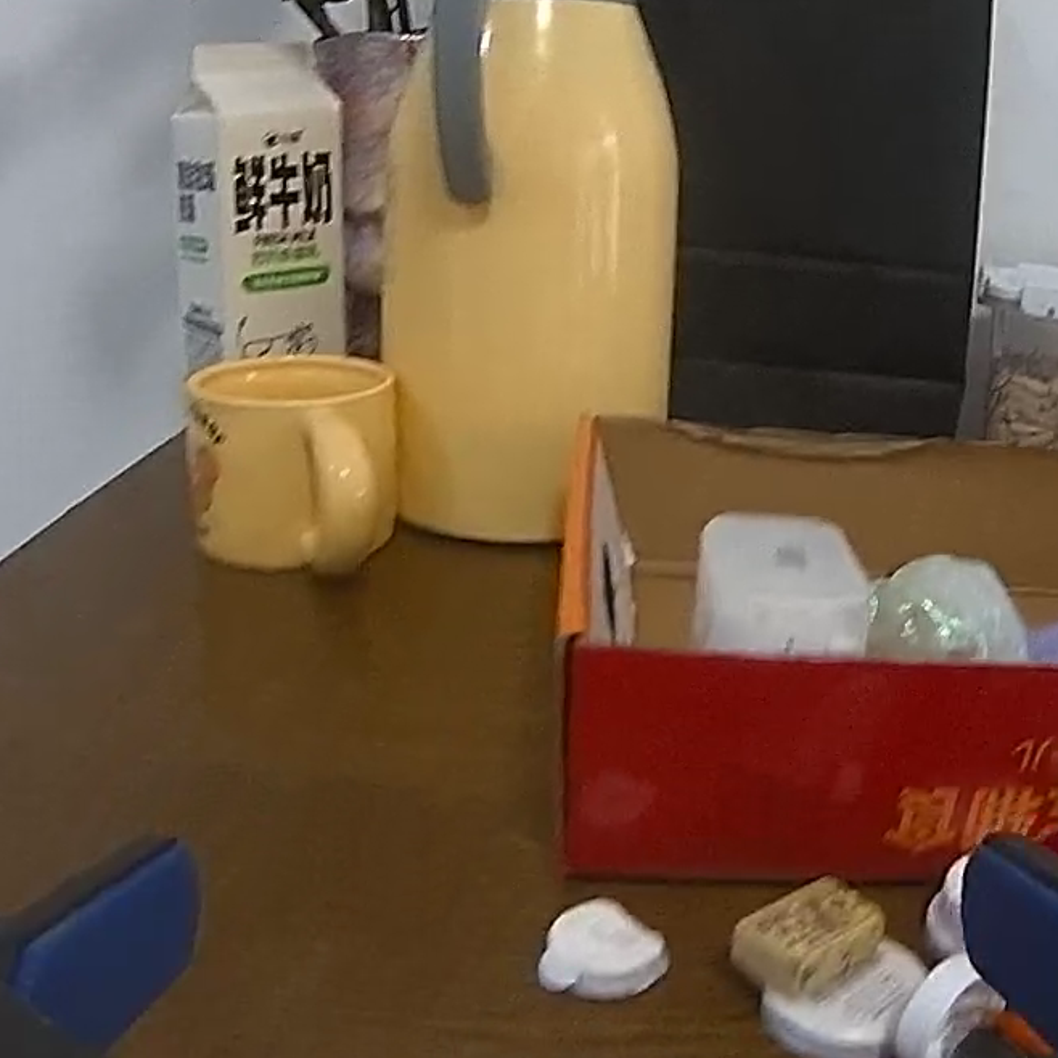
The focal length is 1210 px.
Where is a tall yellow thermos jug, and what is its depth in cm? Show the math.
Location: (531, 211)
Edges: (389, 197), (676, 206)
Size in the image = √((676 - 389)² + (206 - 197)²) = 287 px
True size ≈ 13.2 cm
Distance from the camera = focal length × true size / size in the image = 1210 × 13.2 / 287 = 55.7 cm
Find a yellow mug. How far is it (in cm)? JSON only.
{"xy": [290, 442], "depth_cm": 49.3}
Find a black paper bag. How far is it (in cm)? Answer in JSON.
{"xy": [817, 36], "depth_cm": 60.4}
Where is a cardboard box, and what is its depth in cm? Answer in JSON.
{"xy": [719, 769], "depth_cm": 30.0}
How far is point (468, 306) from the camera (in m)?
0.52
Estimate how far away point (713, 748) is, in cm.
29.8
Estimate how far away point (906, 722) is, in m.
0.29
